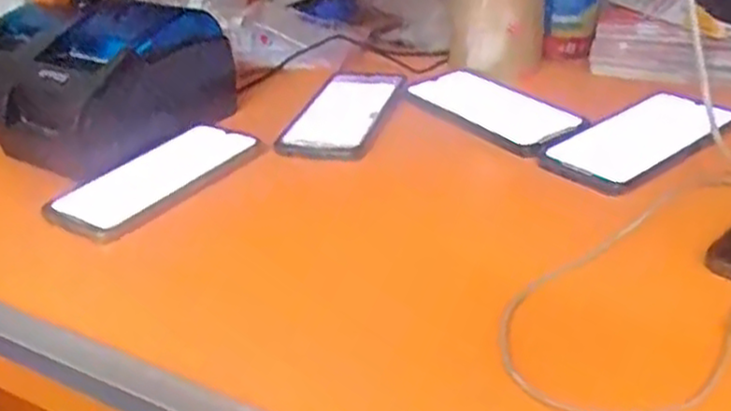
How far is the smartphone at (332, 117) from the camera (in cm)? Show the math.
Opposite edges: (275, 148), (404, 78)
True size across the view: about 13.5 cm
Size in the image = sqrt((404 - 275)^2 + (148 - 78)^2) = 147 px
Focal length: about 730 px
Distance from the camera = focal length * true size / size in the image = 730 * 13.5 / 147 = 67.0 cm
